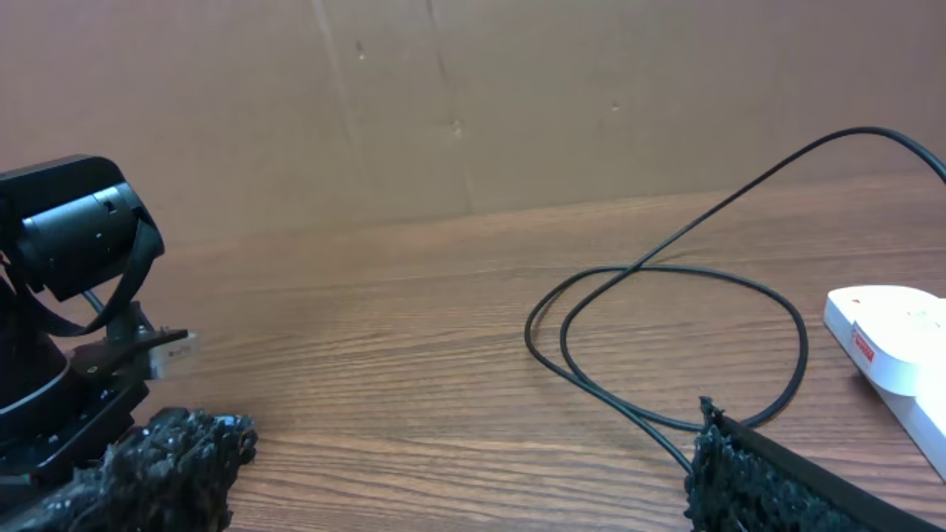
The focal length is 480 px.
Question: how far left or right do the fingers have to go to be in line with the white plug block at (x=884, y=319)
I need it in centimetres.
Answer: right: 24.5 centimetres

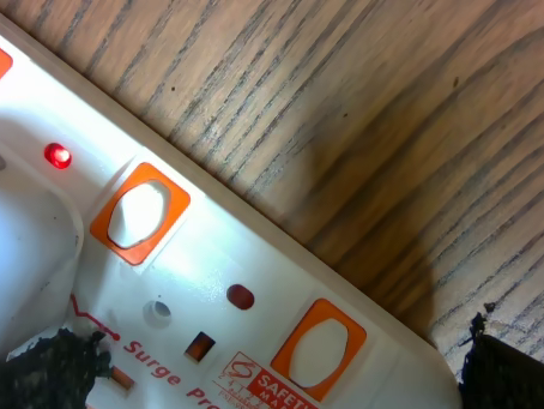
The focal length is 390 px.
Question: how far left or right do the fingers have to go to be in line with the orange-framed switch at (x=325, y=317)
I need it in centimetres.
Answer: right: 1.1 centimetres

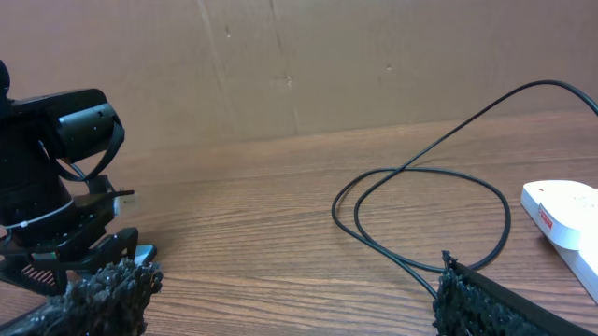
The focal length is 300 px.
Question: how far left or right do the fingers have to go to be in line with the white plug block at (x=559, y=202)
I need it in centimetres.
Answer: right: 24.5 centimetres

